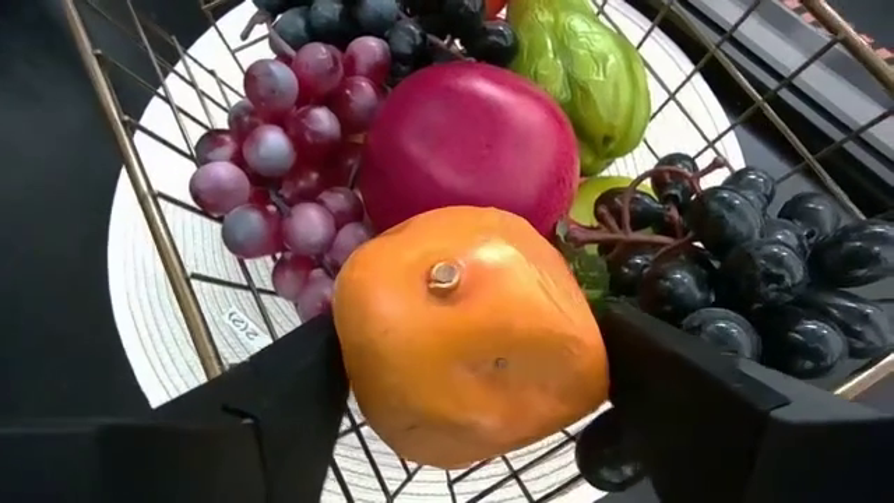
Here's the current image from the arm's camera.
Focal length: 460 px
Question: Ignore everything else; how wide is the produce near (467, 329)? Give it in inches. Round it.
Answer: Roughly 2 in.

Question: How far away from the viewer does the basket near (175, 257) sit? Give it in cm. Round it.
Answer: Roughly 13 cm.

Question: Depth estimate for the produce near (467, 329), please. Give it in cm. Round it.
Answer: Roughly 8 cm.

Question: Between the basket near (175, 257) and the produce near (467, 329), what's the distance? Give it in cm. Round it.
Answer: Roughly 10 cm.

